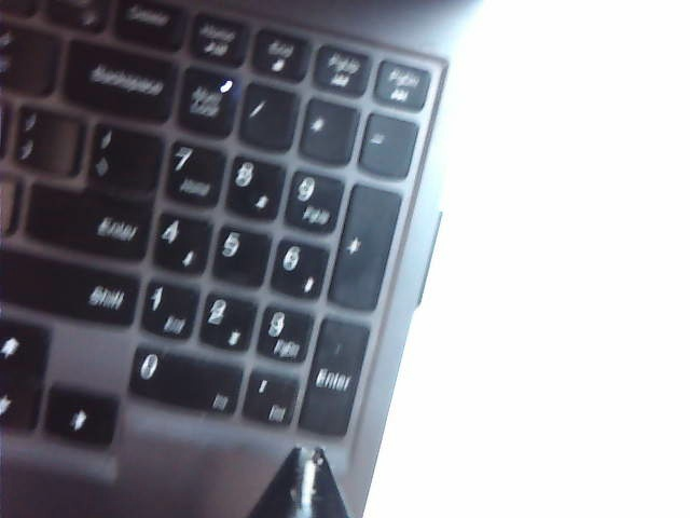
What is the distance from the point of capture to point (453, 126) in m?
0.127

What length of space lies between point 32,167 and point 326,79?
7.8cm

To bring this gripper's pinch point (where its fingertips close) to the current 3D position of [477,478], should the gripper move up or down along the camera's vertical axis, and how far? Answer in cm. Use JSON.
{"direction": "down", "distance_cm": 3.7}

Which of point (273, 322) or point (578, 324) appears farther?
point (578, 324)

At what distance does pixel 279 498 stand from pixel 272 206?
0.072m

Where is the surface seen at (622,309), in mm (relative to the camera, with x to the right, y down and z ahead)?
(87, 17, 159)

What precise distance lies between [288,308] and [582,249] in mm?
94

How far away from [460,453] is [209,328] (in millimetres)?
93

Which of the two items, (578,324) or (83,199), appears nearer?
(83,199)

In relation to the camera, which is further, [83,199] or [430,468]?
[430,468]

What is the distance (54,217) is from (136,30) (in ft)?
0.170

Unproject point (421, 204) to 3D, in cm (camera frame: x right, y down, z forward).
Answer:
(1.8, -1.4, 12.9)

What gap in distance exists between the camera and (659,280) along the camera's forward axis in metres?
0.158

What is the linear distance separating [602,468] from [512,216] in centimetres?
9.2

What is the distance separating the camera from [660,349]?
0.529ft

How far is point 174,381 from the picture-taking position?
135 mm

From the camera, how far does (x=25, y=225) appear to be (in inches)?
5.03

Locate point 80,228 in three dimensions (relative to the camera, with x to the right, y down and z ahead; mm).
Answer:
(-70, -8, 128)

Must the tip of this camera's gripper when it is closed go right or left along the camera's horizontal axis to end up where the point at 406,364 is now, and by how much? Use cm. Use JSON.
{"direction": "right", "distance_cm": 2.7}

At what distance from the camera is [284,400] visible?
137 mm

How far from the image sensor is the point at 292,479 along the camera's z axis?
0.277ft

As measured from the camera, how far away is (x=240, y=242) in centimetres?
13.0

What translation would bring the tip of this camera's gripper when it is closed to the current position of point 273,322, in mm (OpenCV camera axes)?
(-12, -20, 37)

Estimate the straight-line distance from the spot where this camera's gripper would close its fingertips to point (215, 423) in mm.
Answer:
51

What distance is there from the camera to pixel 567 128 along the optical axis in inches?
5.89
